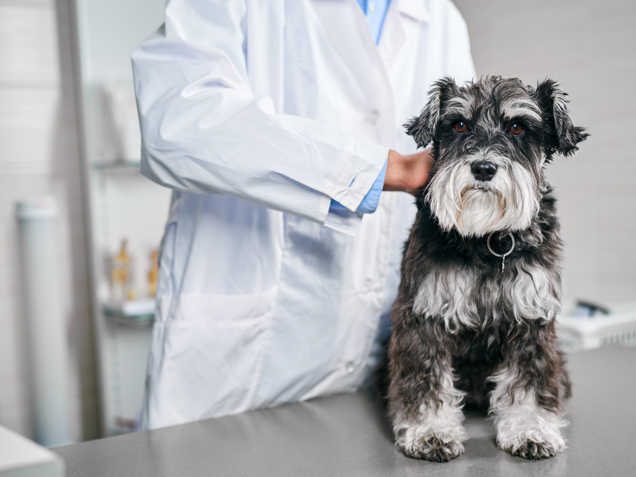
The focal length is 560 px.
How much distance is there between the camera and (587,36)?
2522mm

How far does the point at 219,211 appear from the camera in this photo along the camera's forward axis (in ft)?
3.80

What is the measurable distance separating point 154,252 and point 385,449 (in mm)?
1979

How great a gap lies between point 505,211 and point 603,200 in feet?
6.76

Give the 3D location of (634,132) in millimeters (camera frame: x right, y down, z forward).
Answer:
(1359, -453, 2376)

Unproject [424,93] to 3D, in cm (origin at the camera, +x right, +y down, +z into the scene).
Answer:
(25, -35, 133)

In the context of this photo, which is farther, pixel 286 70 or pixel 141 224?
pixel 141 224

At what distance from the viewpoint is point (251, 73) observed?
1.14m

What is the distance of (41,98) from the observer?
8.88ft

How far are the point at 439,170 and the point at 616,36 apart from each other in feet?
6.99

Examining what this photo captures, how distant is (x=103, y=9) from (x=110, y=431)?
192 cm

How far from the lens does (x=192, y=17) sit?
42.4 inches

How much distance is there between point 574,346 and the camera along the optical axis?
2139 mm

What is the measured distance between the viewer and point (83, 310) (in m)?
2.85

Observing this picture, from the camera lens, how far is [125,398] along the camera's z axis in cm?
264

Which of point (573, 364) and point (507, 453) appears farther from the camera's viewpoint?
point (573, 364)

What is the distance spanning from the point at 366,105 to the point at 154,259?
1.70m

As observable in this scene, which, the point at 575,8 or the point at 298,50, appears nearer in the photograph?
the point at 298,50

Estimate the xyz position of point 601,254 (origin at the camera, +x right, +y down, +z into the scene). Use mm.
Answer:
(1303, 75, 2546)

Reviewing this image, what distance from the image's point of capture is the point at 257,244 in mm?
1155

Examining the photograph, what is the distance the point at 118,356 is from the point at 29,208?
0.79 m

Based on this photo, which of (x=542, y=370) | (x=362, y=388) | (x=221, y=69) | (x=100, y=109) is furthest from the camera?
(x=100, y=109)

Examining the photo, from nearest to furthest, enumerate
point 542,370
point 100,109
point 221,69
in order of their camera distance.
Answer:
point 542,370
point 221,69
point 100,109
